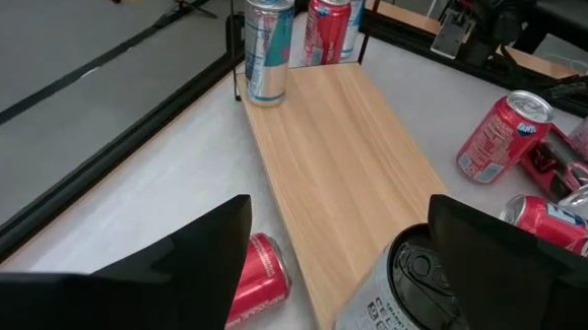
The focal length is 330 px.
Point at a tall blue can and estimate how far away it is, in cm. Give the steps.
Location: (269, 40)
Endpoints: (245, 45), (289, 45)
Span in pixels = 289 − 245 = 44 px
Actual span ≈ 5.0 cm
Distance from the camera = focal length × actual span / span in pixels = 330 × 5.0 / 44 = 37.5 cm
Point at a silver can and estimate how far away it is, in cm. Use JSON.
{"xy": [416, 284], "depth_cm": 14.5}
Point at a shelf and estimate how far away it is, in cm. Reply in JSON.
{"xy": [345, 157], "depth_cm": 39.5}
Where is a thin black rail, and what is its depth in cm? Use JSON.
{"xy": [235, 57], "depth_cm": 53.7}
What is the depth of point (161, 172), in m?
0.397
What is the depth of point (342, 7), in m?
0.482
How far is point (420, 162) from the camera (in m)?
0.406
